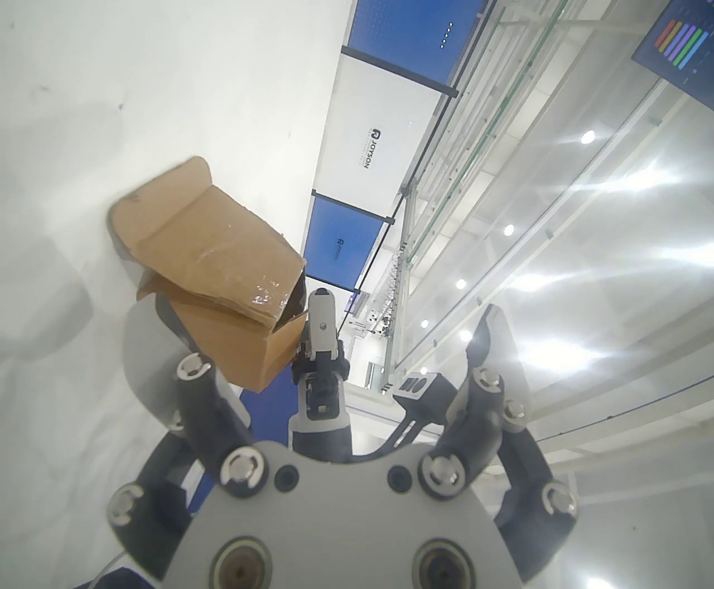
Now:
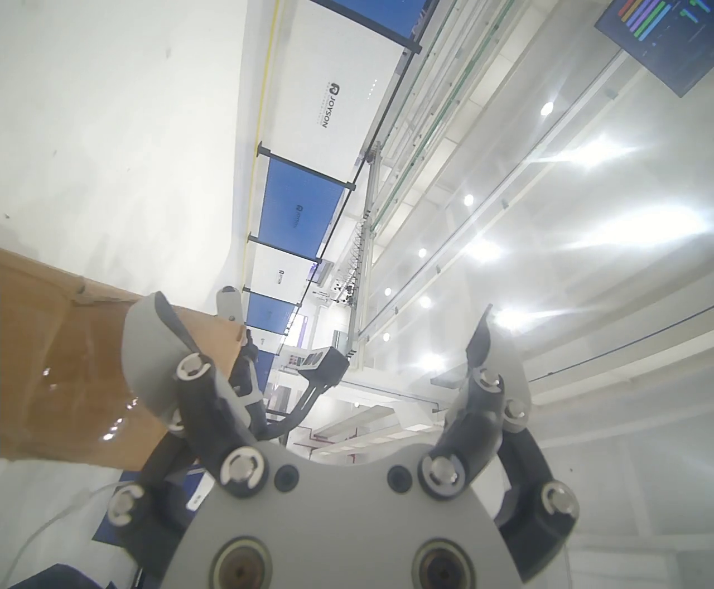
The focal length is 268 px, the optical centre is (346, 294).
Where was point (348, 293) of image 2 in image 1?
[384, 324]
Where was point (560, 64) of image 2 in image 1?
[598, 95]
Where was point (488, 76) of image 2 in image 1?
[525, 111]
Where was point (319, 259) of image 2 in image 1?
[357, 290]
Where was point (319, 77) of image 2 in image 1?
[362, 125]
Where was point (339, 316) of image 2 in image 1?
[375, 348]
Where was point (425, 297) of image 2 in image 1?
[465, 330]
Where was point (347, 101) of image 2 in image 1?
[387, 143]
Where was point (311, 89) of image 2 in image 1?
[354, 135]
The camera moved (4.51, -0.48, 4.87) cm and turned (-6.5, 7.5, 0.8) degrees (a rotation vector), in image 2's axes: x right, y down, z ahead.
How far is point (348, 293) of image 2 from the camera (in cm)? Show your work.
Match in image 1: (384, 324)
Lens distortion: small
Corrected for the turn = (384, 324) rotated by (6.5, -7.5, -0.8) degrees = (349, 293)
Shift in x = 349 - 348 = 1 px, too small to triangulate
Depth by eye ≈ 707.3 cm
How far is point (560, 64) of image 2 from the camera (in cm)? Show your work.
Match in image 1: (598, 95)
Lens distortion: too large to triangulate
Depth by eye ≈ 333.6 cm
